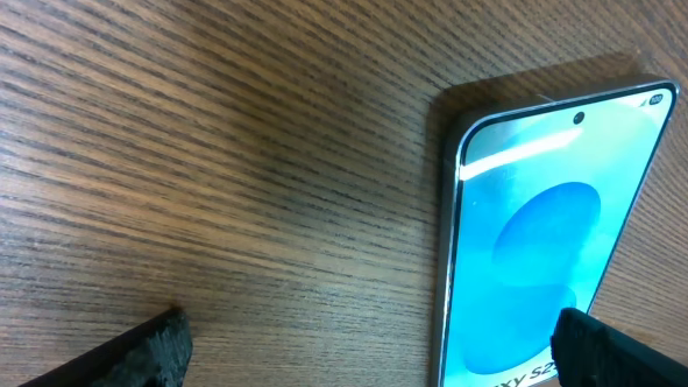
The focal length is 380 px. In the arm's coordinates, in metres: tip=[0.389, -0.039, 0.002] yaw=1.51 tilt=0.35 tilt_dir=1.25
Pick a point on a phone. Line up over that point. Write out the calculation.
Phone: at (550, 157)
Spot straight below the gripper: (349, 278)
Gap right in the picture ≈ 0.056 m
Gap up in the picture ≈ 0.034 m
Picture right, in the arm's axes = (cos(yaw), sin(yaw)) = (cos(1.51), sin(1.51)) = (0.061, 0.998)
Picture up, in the arm's axes = (-sin(yaw), cos(yaw)) = (-0.998, 0.061)
Move = gap right × picture right + gap up × picture up = 0.056 × (0.061, 0.998) + 0.034 × (-0.998, 0.061) = (-0.031, 0.058) m
Goal = tip + move = (0.389, -0.039) + (-0.031, 0.058) = (0.358, 0.019) m
Length of the move = √((-0.031)² + 0.058²) = 0.066 m
Lined up before moving (within 0.02 m)? 0.066 ≥ 0.02, so no
